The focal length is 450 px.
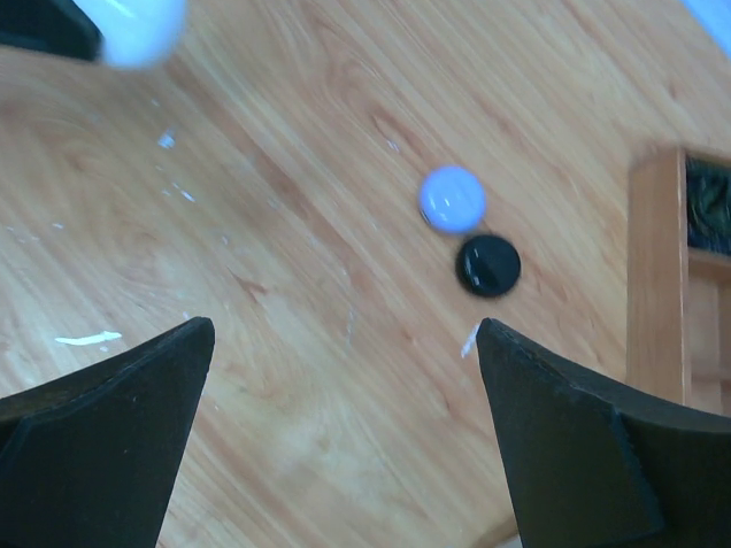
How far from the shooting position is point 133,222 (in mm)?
284

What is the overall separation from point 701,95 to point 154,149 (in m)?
0.491

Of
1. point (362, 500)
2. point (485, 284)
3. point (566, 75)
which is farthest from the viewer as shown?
point (566, 75)

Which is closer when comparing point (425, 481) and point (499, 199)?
point (425, 481)

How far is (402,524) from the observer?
28.9cm

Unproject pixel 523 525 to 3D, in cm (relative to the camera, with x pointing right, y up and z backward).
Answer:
(3.9, -6.3, -11.1)

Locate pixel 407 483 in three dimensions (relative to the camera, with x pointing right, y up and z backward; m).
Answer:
(0.028, -0.138, -0.295)

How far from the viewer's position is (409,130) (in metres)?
0.344

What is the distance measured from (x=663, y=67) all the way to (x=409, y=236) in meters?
0.318

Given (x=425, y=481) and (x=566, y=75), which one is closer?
(x=425, y=481)

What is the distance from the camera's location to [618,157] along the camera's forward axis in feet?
1.273

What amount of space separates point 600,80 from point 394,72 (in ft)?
0.642

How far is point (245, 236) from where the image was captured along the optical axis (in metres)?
0.299

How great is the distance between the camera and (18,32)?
136 millimetres

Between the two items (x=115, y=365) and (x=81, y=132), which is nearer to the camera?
(x=115, y=365)

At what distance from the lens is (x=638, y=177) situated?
375 millimetres

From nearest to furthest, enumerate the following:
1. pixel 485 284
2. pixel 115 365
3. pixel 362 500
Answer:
pixel 115 365 → pixel 362 500 → pixel 485 284

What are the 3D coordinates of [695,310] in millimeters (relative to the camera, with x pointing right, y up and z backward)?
(277, -31, -372)

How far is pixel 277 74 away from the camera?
0.327 m

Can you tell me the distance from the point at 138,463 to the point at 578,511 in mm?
94

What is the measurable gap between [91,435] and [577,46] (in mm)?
465

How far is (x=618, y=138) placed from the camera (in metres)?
0.392

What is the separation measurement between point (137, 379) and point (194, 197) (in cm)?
21.9
